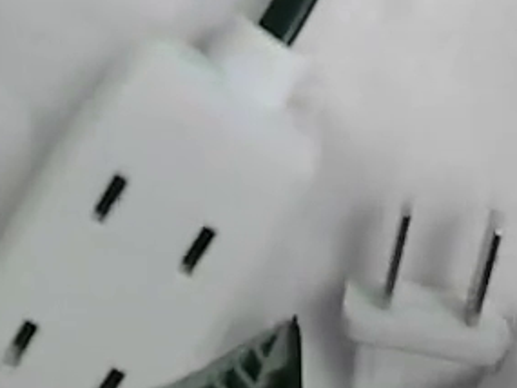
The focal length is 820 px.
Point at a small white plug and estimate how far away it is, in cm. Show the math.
Pixel: (429, 341)
Opposite edges: (355, 365), (500, 362)
Size in the image = √((500 − 355)² + (365 − 362)²) = 145 px
Real size ≈ 2.2 cm
Distance = focal length × real size / size in the image = 820 × 2.2 / 145 = 12.4 cm
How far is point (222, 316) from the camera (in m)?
0.121
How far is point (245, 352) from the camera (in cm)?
12.1
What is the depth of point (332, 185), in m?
0.121
